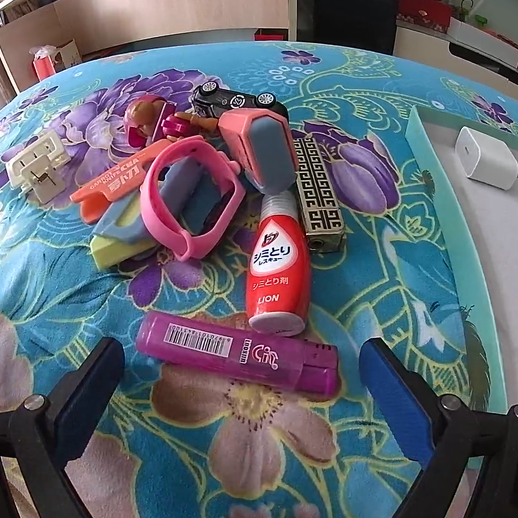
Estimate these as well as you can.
Question: Straight-line distance, the orange toy knife case at x=126, y=180 to the toy car at x=236, y=101?
A) 17.1 centimeters
B) 9.0 centimeters
Answer: B)

Question: How far off is the teal-rimmed white tray at x=433, y=197 from whoever took this picture?
A) 26.8 centimeters
B) 89.5 centimeters
C) 14.7 centimeters
D) 49.0 centimeters
Answer: C)

Question: So how far is the teal-rimmed white tray at x=433, y=197 from the patterned metal lighter at x=318, y=192?
A) 23.6 centimeters
B) 7.6 centimeters
C) 41.5 centimeters
D) 13.4 centimeters
Answer: B)

Question: Say which is more distant from the camera: the patterned metal lighter at x=318, y=192 or the red LION bottle at x=277, y=269.
A) the patterned metal lighter
B) the red LION bottle
Answer: A)

Question: What's the depth of the purple lighter at x=236, y=353 in this frame?
A) 6.3 centimeters
B) 17.3 centimeters
C) 28.9 centimeters
D) 10.4 centimeters
Answer: D)

